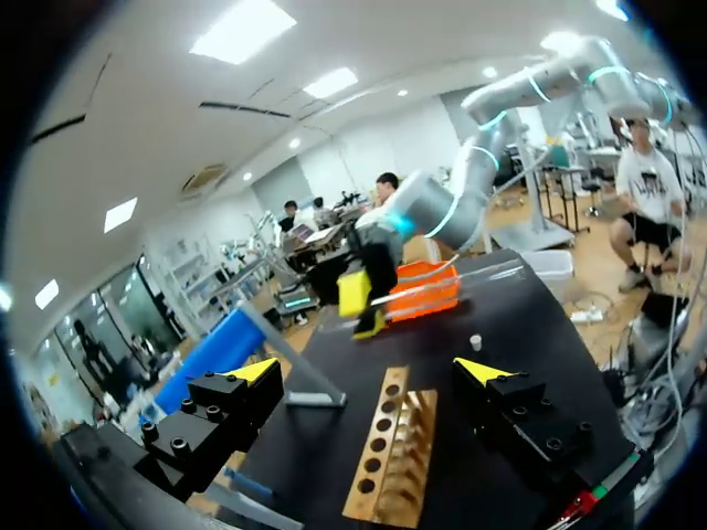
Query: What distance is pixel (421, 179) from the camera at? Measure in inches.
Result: I'd say 15.0in.
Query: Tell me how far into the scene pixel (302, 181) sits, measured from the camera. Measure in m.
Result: Somewhere near 5.426m.
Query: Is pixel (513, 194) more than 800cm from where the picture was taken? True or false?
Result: False
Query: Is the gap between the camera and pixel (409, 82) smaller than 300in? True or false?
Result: True
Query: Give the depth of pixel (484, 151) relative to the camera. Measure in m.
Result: Approximately 0.429m.
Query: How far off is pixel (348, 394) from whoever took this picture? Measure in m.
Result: The camera is 0.447m from pixel (348, 394).
